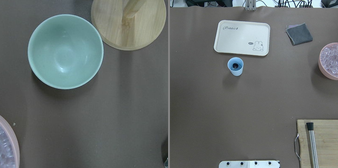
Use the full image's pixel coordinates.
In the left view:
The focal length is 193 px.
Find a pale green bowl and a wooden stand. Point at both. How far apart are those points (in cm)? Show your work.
Pale green bowl: at (66, 51), depth ≈ 39.1 cm
Wooden stand: at (129, 14), depth ≈ 36.8 cm
Difference in the image plane ≈ 13.9 cm
Depth difference = 39.1 - 36.8 = 2.3 cm
Distance = sqrt(difference in the image plane^2 + depth difference^2) = sqrt(13.9^2 + 2.3^2) = 14.1 cm
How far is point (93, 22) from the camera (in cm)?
39.6
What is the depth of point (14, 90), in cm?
39.9
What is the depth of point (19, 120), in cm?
39.3
